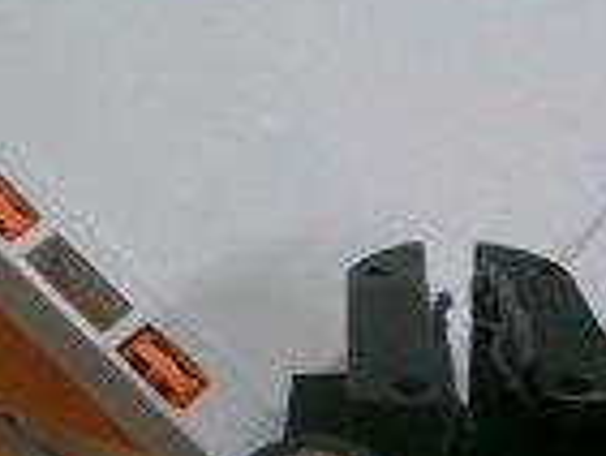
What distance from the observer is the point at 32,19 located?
0.122m

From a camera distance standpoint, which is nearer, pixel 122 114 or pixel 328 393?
pixel 328 393

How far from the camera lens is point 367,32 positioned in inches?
5.41

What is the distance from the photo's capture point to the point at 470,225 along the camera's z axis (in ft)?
0.415

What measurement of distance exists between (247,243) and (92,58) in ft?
0.102

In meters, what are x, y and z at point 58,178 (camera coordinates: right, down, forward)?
(-0.029, -0.006, 0.113)

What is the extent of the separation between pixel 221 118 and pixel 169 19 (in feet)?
0.052

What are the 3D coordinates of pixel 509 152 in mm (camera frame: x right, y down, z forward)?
(30, -11, 134)

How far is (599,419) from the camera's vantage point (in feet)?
0.248

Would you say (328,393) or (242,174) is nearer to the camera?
(328,393)

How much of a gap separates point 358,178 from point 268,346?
0.029 meters

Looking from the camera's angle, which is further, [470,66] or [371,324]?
[470,66]

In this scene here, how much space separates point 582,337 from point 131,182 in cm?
5.8

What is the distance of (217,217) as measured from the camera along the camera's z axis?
117mm

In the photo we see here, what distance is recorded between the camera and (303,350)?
106mm

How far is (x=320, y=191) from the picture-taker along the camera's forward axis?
12.3 centimetres

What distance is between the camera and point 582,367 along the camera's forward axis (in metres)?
0.079

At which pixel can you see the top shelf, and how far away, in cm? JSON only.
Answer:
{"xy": [307, 10], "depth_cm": 13.6}
